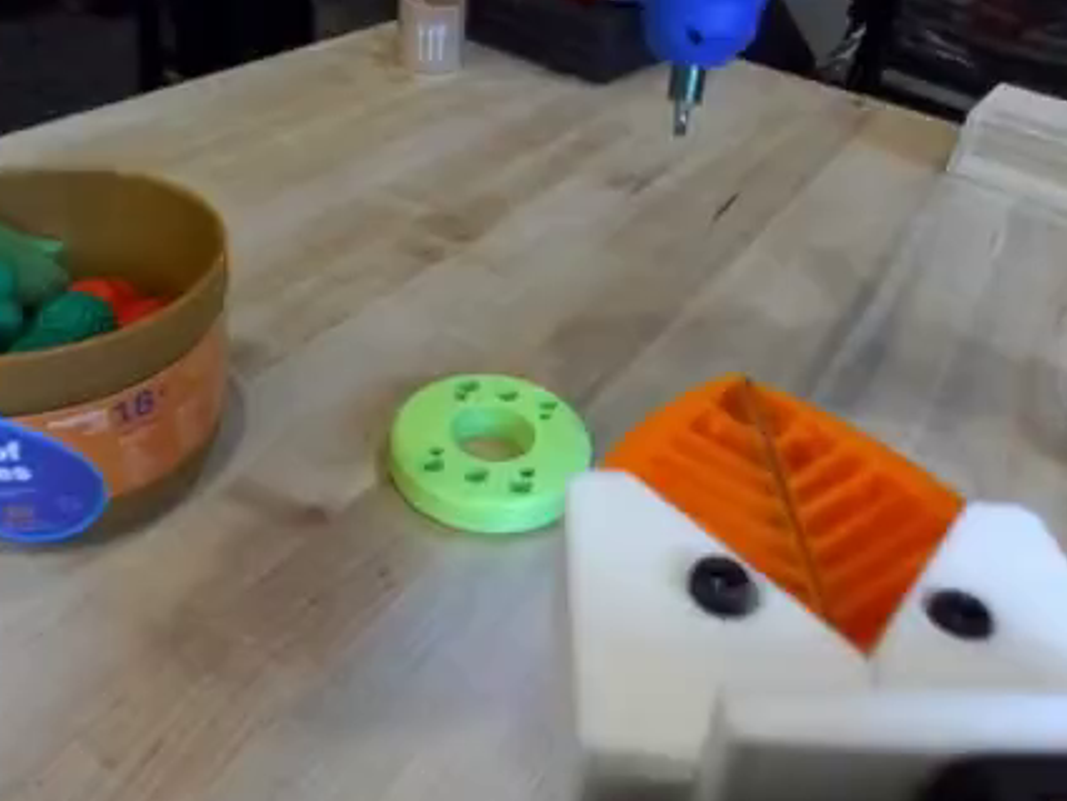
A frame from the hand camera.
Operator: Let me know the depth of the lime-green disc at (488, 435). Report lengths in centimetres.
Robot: 41.8 cm
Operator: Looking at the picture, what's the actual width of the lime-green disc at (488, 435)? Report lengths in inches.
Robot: 3.4 in
